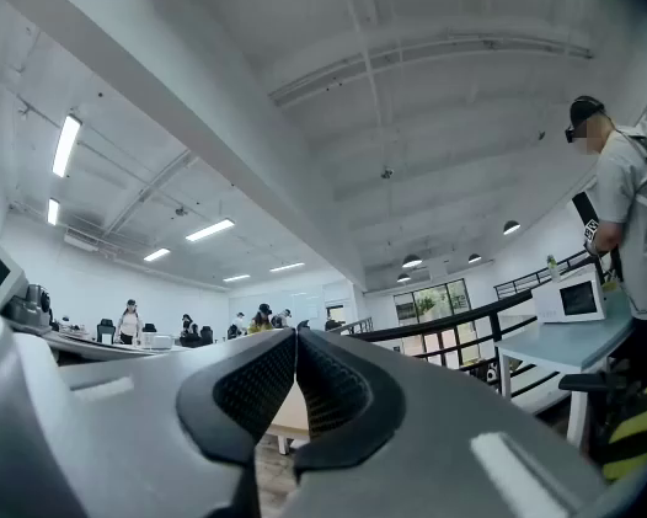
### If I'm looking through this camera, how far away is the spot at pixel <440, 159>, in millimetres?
In camera coordinates, the spot at pixel <440, 159> has a depth of 3322 mm.

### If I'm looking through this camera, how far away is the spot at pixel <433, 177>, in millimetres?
In camera coordinates, the spot at pixel <433, 177> has a depth of 3860 mm.

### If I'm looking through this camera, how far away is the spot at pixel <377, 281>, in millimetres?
In camera coordinates, the spot at pixel <377, 281> has a depth of 7345 mm.

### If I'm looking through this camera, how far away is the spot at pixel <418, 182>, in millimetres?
In camera coordinates, the spot at pixel <418, 182> has a depth of 3971 mm.

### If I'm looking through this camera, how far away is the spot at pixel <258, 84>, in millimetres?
In camera coordinates, the spot at pixel <258, 84> has a depth of 1456 mm.

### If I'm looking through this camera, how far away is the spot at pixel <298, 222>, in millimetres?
In camera coordinates, the spot at pixel <298, 222> has a depth of 1950 mm.

